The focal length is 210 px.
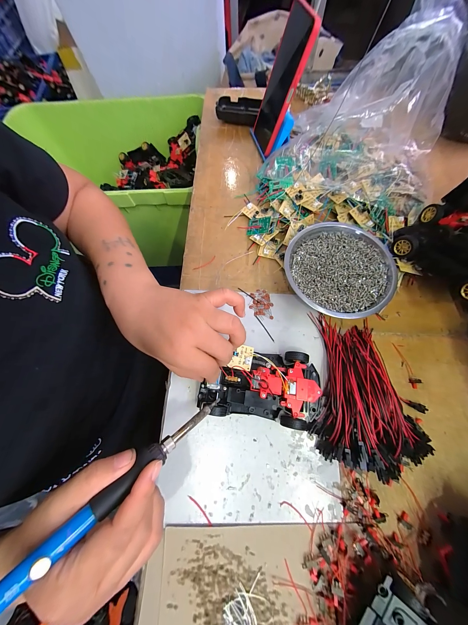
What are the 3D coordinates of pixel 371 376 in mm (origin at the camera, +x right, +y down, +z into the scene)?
(160, 74, 241)

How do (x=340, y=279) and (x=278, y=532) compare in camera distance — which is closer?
(x=278, y=532)

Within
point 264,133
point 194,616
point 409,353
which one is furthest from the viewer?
point 264,133

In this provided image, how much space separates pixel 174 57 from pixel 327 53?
61.7cm

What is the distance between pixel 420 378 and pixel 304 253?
224 mm

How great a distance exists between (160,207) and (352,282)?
48.9 cm

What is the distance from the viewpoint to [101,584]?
13.1 centimetres

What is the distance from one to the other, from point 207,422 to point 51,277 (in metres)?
0.223

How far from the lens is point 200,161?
415 millimetres

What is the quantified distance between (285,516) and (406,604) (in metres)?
0.105

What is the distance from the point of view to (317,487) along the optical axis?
23.4 centimetres

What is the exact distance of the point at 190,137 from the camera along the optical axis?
0.663 meters

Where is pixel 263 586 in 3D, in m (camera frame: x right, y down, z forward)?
(0.029, 0.272, 0.206)

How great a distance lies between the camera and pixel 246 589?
204mm

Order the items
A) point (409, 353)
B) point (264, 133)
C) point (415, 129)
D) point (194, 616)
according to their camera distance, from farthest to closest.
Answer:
1. point (264, 133)
2. point (415, 129)
3. point (409, 353)
4. point (194, 616)

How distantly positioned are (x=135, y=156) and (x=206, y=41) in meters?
0.432

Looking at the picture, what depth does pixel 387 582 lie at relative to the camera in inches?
7.12

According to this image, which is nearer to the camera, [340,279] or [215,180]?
[340,279]

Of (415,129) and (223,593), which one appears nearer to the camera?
(223,593)

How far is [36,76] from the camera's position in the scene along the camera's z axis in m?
1.402

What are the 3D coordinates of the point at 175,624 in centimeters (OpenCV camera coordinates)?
(-5.6, 29.5, 19.6)

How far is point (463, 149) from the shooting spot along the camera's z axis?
1.329 feet

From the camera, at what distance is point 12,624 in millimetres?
645
